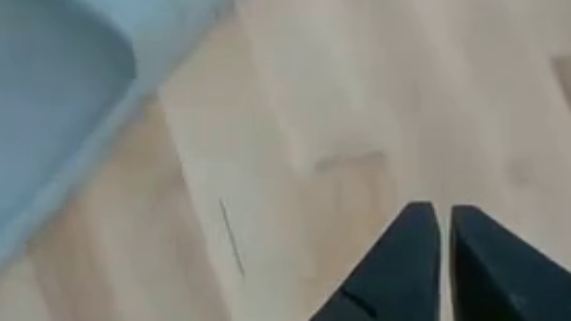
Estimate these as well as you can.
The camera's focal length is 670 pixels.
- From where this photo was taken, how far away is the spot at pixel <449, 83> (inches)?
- 12.0 in
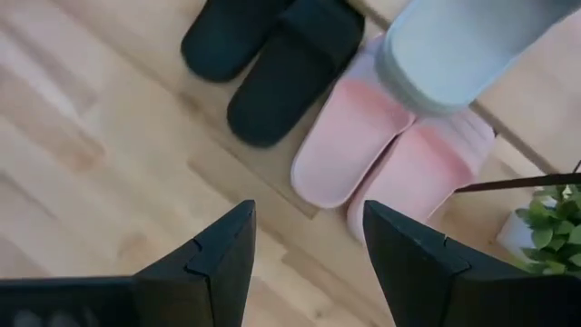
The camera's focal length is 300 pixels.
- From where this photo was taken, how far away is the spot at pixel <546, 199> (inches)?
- 11.5 in
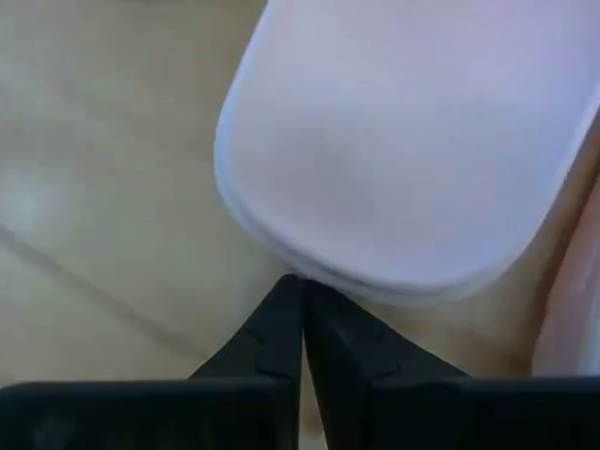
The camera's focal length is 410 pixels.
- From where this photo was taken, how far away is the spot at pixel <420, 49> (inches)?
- 4.6 in
